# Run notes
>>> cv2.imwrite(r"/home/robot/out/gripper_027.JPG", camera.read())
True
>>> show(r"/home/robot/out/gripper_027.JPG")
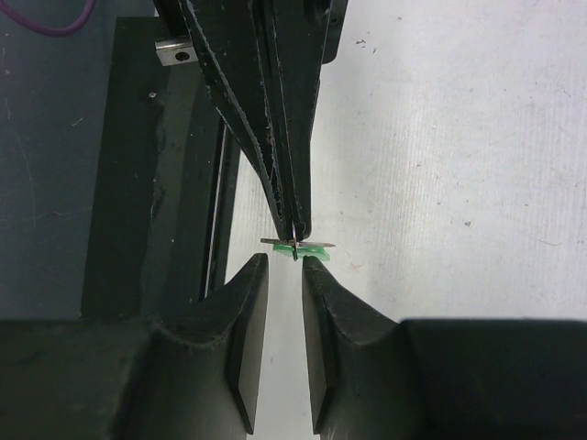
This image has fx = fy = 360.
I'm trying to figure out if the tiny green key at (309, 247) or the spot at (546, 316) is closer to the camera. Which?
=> tiny green key at (309, 247)
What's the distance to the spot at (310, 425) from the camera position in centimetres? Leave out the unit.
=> 33.8
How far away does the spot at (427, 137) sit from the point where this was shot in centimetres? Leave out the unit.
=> 33.4
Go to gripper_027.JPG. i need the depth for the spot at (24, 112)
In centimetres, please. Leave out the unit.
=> 41.0
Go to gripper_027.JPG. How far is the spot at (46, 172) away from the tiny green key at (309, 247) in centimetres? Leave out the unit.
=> 38.3
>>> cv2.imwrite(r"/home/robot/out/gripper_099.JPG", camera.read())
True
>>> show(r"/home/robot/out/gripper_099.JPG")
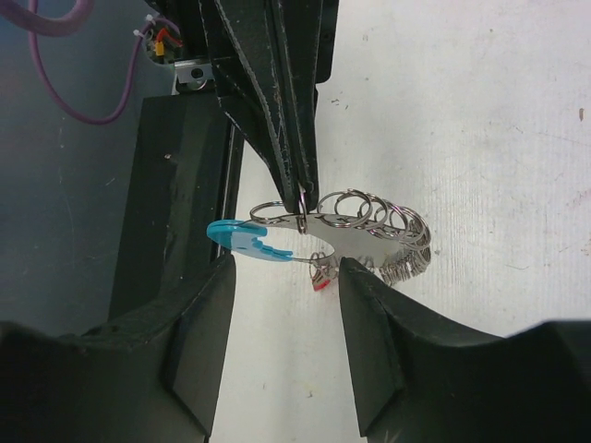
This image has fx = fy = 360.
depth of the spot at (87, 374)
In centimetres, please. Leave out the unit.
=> 4.7
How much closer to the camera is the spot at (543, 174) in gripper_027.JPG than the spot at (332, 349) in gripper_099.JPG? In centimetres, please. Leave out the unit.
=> 4.9
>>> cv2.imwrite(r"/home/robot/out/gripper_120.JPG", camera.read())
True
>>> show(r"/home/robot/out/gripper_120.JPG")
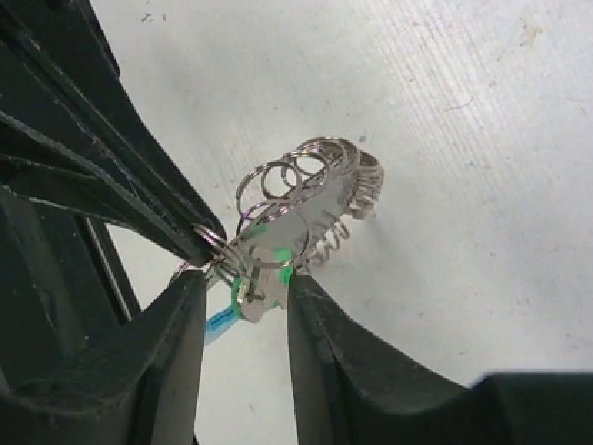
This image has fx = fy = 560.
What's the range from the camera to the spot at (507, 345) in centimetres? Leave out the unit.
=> 39.7
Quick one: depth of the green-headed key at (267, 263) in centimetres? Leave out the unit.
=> 17.3
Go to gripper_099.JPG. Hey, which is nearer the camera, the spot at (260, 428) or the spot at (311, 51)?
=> spot at (311, 51)
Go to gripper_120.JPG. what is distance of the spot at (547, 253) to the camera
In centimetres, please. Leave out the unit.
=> 38.7
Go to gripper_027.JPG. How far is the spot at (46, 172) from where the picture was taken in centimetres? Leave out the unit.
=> 40.1
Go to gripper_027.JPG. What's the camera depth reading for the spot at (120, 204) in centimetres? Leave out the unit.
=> 38.2
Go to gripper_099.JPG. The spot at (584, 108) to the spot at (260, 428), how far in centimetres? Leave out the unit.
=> 44.5
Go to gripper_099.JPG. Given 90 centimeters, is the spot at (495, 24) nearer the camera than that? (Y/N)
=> Y
